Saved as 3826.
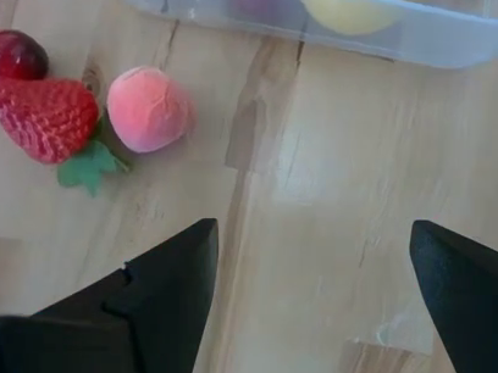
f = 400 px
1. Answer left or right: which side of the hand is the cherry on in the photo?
left
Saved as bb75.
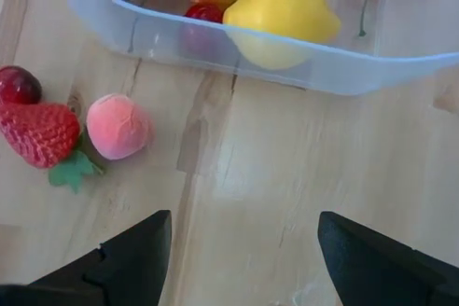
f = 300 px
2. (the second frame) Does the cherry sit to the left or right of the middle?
left
